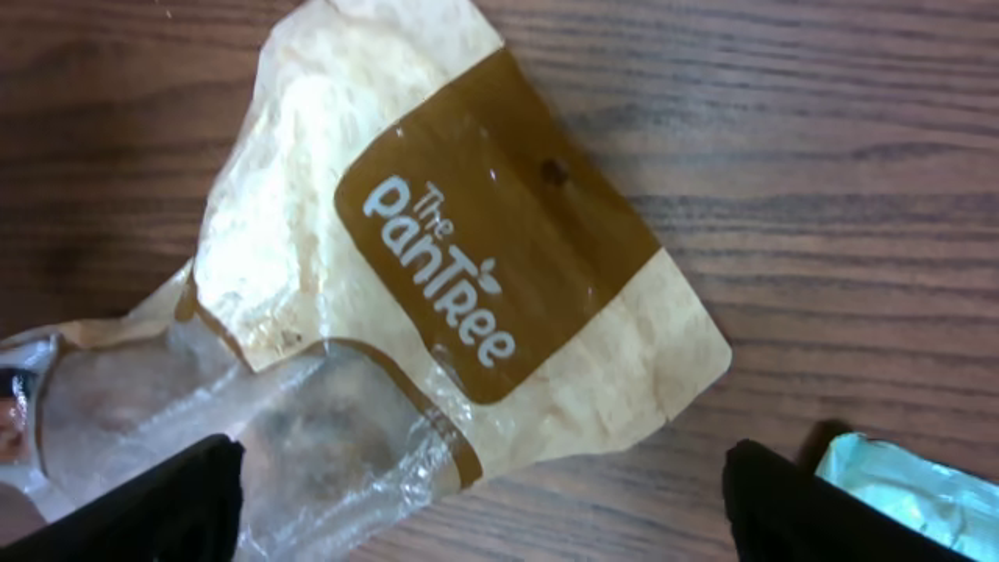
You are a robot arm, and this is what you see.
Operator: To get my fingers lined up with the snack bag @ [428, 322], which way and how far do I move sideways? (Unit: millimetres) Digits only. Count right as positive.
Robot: -17
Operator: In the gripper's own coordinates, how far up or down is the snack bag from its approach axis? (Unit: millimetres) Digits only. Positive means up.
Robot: 7
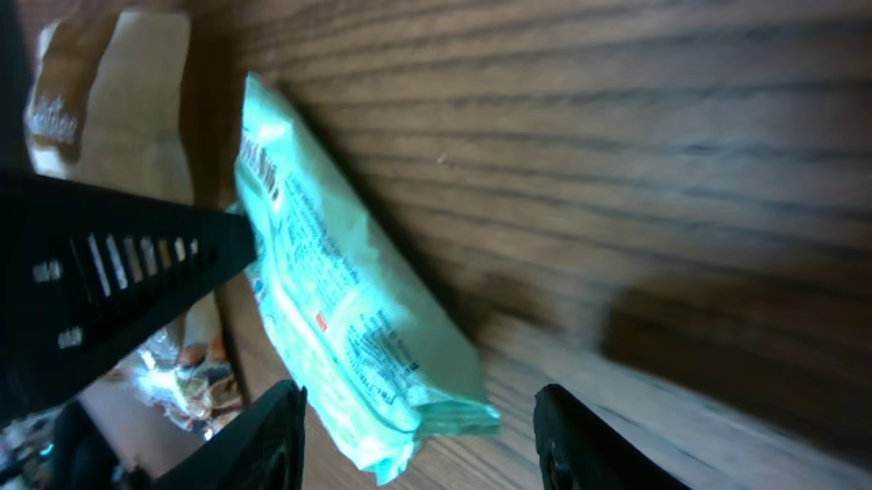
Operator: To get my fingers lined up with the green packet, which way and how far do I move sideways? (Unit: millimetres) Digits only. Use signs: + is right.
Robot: -14
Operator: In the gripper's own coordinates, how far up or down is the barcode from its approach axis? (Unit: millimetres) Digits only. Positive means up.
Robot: 38
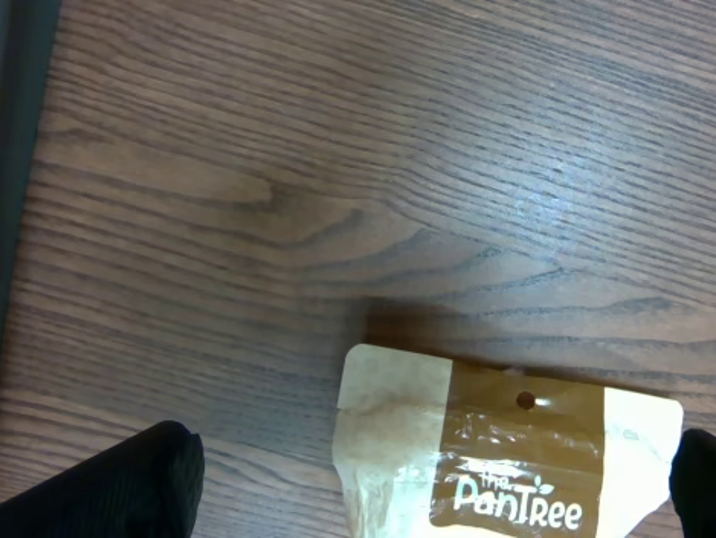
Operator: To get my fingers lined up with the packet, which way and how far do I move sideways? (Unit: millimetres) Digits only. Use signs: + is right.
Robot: 24
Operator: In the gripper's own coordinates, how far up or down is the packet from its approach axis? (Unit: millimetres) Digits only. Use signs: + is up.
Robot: -79
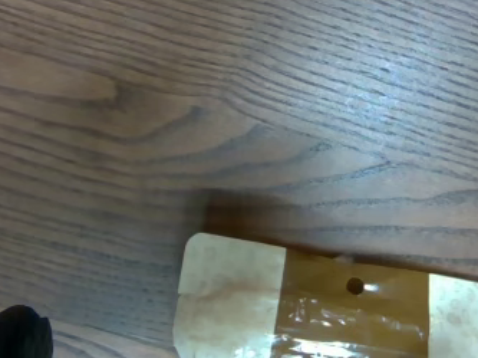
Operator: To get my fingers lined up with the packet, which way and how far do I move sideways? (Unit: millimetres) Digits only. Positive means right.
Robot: 24
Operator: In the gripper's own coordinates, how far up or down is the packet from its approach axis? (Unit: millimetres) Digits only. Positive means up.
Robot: -79
